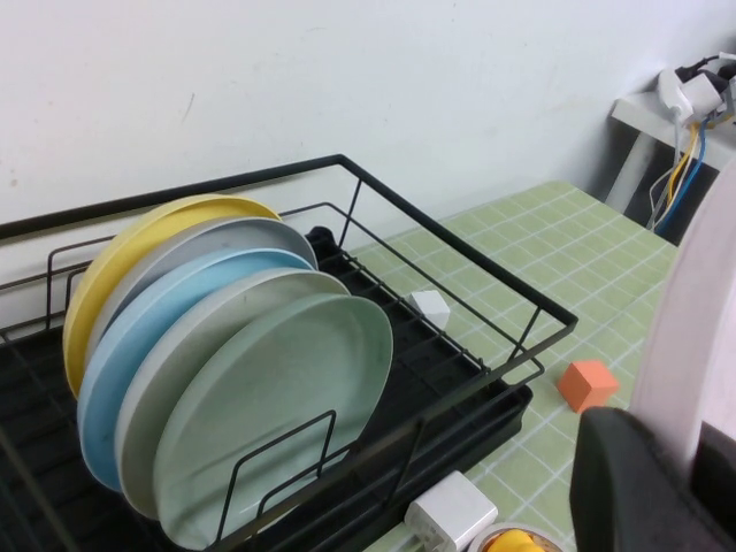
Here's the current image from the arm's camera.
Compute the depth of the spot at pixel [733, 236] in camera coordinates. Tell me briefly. That's 3.6 inches.
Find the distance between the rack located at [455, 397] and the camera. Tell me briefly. Estimated at 18.9 inches.
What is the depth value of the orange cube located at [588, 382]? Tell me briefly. Maybe 27.0 inches.
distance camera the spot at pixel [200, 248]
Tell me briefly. I'd say 18.2 inches.
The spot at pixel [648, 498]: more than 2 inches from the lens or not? yep
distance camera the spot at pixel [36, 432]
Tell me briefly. About 20.2 inches.
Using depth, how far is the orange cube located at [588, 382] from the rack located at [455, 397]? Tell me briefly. The distance is about 10.2 inches.
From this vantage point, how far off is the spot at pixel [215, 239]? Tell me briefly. Its depth is about 18.4 inches.
